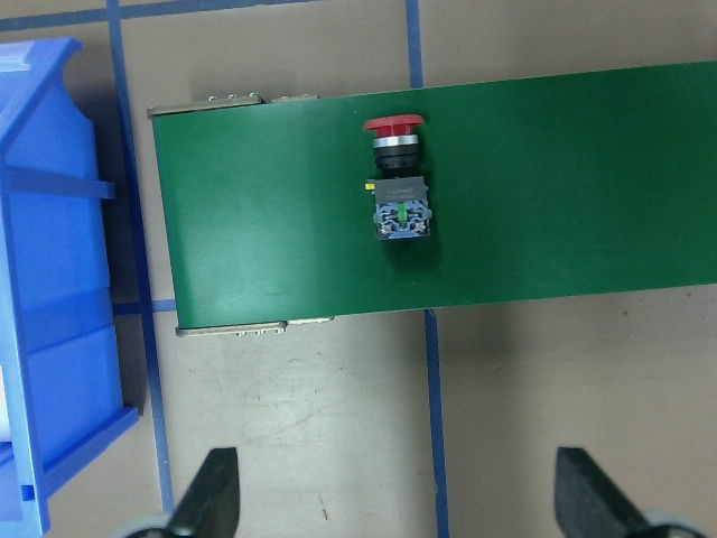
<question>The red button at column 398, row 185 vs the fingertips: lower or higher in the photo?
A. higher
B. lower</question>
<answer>A.</answer>
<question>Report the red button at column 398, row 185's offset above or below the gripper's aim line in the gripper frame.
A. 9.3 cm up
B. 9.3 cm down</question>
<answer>A.</answer>
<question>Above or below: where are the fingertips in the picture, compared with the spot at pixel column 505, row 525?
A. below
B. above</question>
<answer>B.</answer>
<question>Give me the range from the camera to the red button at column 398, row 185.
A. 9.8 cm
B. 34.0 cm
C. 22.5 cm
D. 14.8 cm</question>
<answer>B.</answer>
